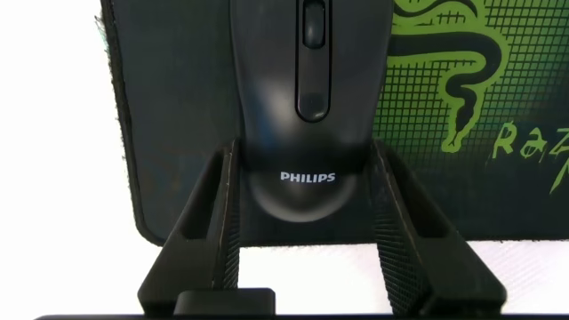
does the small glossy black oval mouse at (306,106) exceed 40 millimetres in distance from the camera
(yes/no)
Yes
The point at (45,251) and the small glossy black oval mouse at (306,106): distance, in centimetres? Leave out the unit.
16.2
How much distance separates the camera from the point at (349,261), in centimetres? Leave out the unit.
16.6
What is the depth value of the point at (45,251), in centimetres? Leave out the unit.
15.4
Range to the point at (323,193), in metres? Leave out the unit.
0.110
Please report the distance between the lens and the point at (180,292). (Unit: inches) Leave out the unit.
2.6
